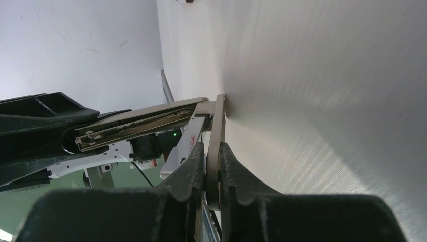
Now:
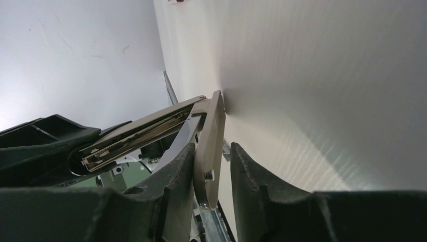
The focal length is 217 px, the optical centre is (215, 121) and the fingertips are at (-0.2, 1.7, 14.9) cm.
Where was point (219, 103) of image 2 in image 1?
[223, 107]
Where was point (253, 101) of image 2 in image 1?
[255, 108]
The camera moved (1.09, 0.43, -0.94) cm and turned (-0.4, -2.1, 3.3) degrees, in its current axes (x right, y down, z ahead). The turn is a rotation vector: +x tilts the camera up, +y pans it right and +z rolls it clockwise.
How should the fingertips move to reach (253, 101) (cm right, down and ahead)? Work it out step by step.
Same point in image 1: (255, 108)
Lens distortion: small
Corrected for the turn = (255, 108) rotated by (0.4, 2.1, -3.3) degrees = (262, 104)
Parallax in x = 262 - 253 = 9 px, too small to triangulate
Depth by eye ~ 18.0 cm
Right of the camera = (x - centre x) * depth / focal length = (253 - 215) * 18.0 / 217 = 3.2 cm
Down from the camera = (y - centre y) * depth / focal length = (101 - 121) * 18.0 / 217 = -1.7 cm
From the fingertips = (right, down, depth) - fingertips = (3.2, -1.7, 18.0) - (-0.2, 1.7, 14.9) = (3.4, -3.4, 3.1) cm
If I closed now, would that point be between the fingertips? no
